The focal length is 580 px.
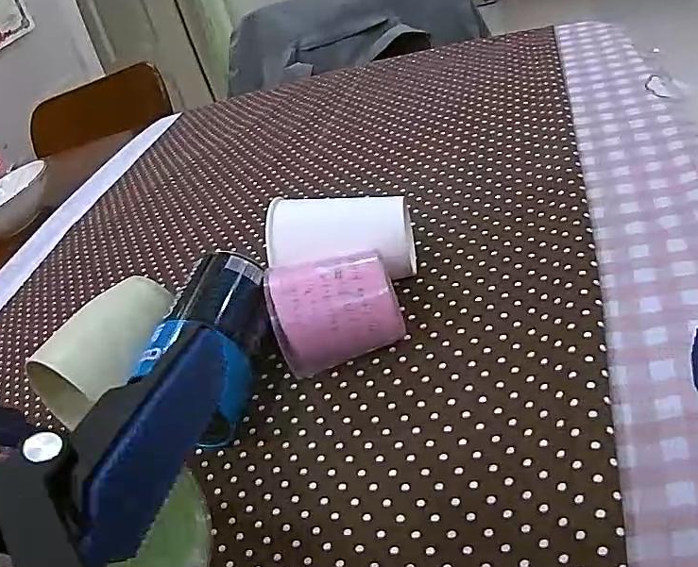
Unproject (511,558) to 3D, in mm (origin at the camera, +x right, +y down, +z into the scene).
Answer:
(59, 115, 212)

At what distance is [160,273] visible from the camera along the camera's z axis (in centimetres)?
50.8

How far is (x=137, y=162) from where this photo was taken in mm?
781

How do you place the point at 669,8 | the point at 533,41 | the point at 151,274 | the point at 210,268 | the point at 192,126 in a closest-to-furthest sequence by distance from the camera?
the point at 210,268
the point at 151,274
the point at 533,41
the point at 192,126
the point at 669,8

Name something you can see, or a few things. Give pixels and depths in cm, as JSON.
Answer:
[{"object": "table", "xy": [456, 472], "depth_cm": 25.8}]

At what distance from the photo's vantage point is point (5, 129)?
4.305 ft

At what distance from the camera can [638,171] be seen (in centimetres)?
37.4

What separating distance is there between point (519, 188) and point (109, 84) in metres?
0.997

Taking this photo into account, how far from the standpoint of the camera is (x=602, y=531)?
204 mm

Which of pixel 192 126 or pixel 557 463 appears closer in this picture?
pixel 557 463

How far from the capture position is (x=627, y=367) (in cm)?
26.1

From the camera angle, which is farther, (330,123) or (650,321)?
(330,123)

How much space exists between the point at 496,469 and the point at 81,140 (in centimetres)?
117.5

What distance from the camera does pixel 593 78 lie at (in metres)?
0.514

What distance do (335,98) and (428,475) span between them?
55.1 cm

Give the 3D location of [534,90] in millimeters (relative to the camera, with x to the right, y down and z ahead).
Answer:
(182, -190, 534)

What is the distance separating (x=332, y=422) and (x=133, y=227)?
1.302ft

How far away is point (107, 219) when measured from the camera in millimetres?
651
